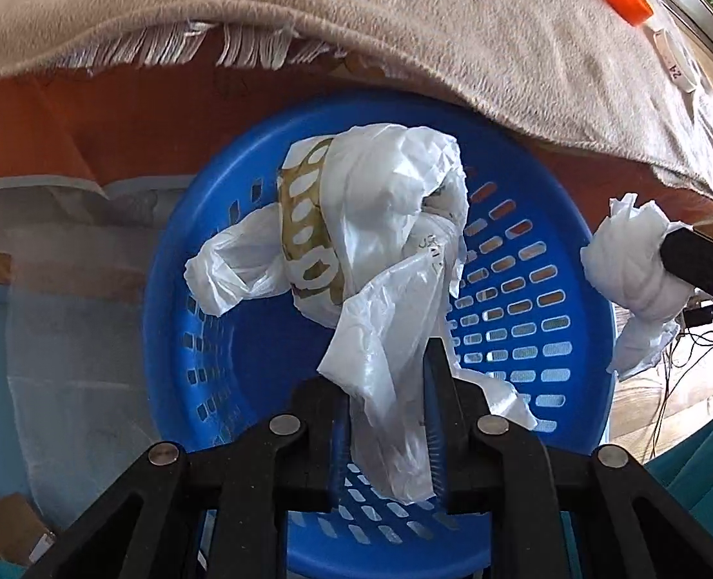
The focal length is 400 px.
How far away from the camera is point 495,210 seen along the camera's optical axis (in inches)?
9.72

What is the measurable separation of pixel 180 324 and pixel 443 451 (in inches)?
4.74

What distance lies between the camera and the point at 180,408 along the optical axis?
137 millimetres

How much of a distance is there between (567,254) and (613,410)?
0.467m

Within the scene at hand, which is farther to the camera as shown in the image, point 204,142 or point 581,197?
point 581,197

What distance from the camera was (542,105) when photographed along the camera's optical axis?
14.9 cm

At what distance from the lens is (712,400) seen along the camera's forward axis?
0.629 meters

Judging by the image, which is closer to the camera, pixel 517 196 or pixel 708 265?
pixel 708 265

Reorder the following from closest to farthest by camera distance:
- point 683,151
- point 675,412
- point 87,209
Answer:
point 683,151
point 87,209
point 675,412

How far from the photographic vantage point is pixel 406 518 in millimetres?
203

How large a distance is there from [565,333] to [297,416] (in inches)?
8.14

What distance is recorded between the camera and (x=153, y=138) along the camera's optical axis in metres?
0.195

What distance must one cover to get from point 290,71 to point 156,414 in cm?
15.3

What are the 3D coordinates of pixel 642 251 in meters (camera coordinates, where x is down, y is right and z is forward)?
(-0.011, 0.104, 0.117)

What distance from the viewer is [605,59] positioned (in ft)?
0.573

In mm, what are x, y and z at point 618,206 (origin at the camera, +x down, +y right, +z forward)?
(-29, 99, 124)

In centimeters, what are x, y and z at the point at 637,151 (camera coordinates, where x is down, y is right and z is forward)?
(-7.4, 15.6, 17.1)

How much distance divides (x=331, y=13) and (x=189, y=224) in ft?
0.312

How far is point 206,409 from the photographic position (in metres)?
0.180

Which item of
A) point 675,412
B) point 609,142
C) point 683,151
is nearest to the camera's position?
point 609,142

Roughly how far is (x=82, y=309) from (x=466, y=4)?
411 millimetres

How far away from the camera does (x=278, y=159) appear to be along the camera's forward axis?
0.613ft

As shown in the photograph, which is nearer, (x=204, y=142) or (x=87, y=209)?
(x=204, y=142)
